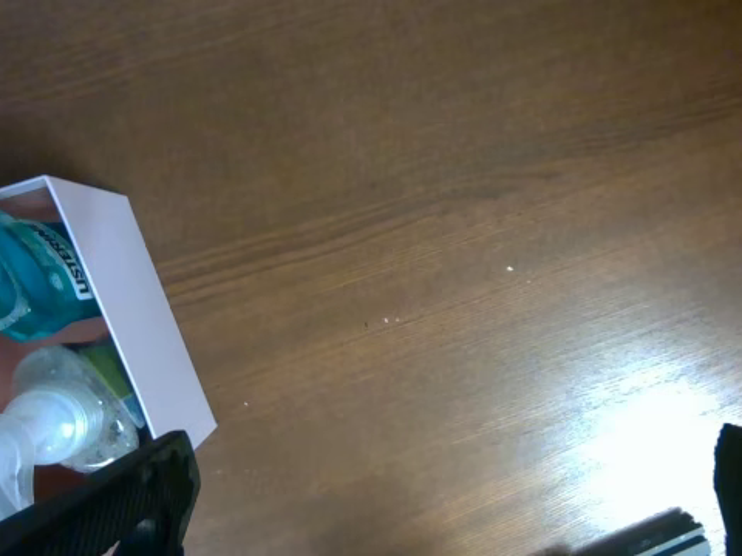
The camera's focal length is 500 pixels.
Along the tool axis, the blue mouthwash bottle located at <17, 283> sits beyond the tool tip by 15 centimeters.
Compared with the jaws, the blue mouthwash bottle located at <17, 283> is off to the left.
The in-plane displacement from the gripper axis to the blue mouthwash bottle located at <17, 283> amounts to 21 centimeters to the left and 3 centimeters down.
